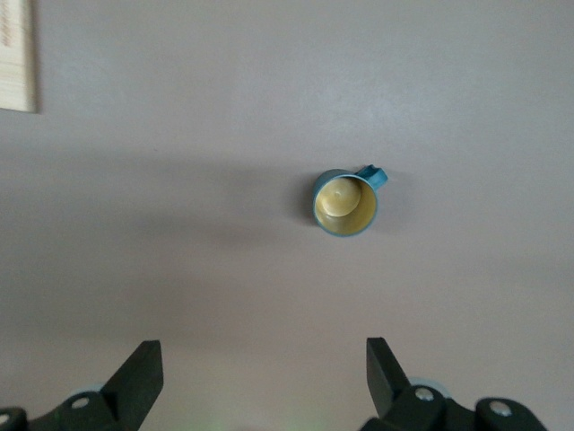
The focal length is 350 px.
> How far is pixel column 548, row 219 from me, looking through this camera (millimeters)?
529
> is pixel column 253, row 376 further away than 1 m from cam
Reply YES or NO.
NO
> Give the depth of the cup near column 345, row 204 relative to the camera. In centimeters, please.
53.3
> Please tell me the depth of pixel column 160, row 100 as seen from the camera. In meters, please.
0.511
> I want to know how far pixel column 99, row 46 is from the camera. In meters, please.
0.496
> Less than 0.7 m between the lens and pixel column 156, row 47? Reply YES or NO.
YES
